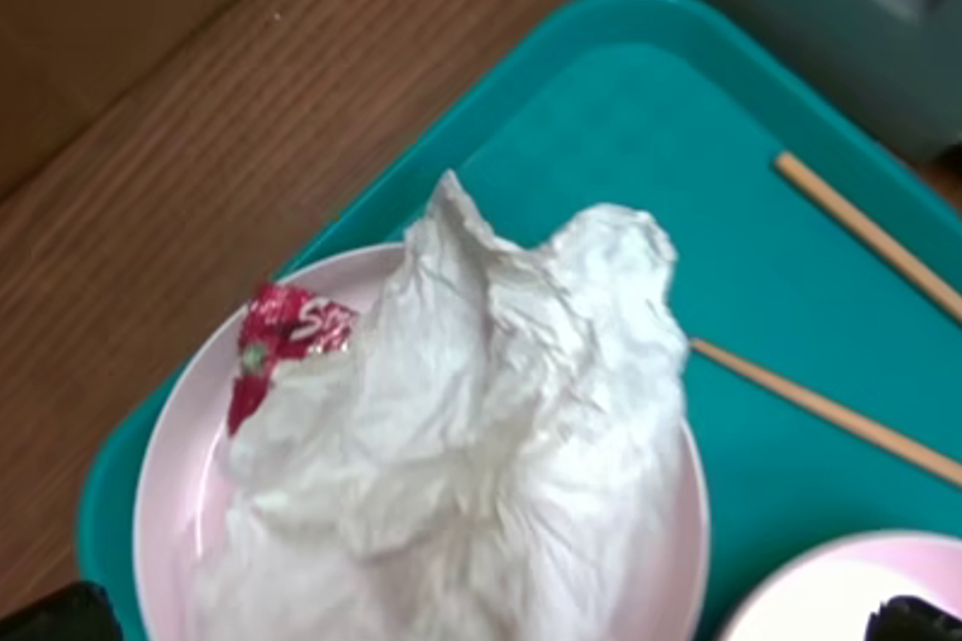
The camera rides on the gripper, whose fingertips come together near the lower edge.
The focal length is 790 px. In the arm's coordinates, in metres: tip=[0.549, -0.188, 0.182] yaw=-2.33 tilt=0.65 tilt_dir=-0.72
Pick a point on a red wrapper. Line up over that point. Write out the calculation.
Red wrapper: pixel (292, 331)
Going straight down, the gripper lands at: (506, 554)
Gap right in the picture ≈ -0.067 m
Gap up in the picture ≈ 0.066 m
Picture right, in the arm's axes = (cos(yaw), sin(yaw)) = (cos(-2.33), sin(-2.33)) = (-0.688, -0.725)
Picture up, in the arm's axes = (-sin(yaw), cos(yaw)) = (0.725, -0.688)
Move = gap right × picture right + gap up × picture up = -0.067 × (-0.688, -0.725) + 0.066 × (0.725, -0.688) = (0.094, 0.003) m
New position = tip + move = (0.549, -0.188) + (0.094, 0.003) = (0.643, -0.185) m
Distance to move = √(0.094² + 0.003²) = 0.094 m
Lined up already (within 0.02 m)? 0.094 ≥ 0.02, so no
